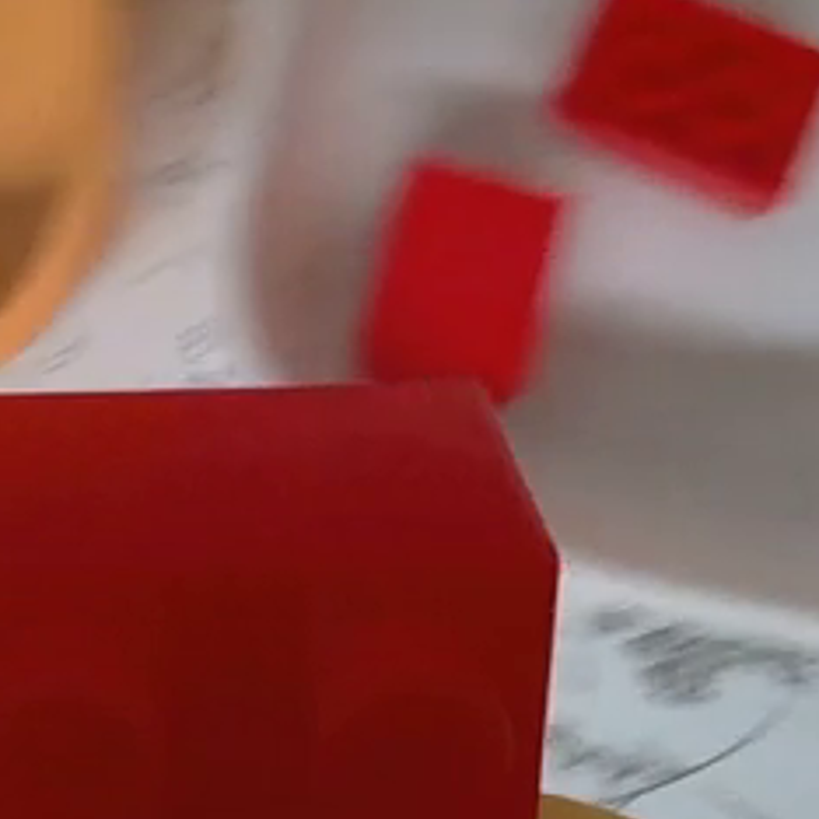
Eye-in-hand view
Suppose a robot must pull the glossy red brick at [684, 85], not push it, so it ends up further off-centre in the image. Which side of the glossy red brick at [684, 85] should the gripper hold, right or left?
right

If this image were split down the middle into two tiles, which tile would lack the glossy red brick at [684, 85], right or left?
left

